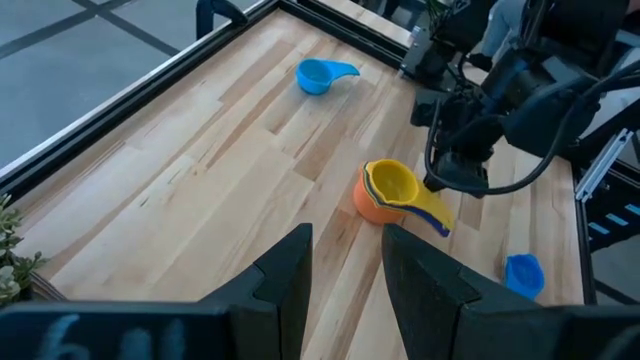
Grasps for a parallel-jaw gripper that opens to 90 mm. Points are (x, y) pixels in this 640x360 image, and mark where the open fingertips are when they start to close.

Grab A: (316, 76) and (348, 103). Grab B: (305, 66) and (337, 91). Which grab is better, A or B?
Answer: B

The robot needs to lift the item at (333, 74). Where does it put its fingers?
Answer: [[293, 73], [332, 93]]

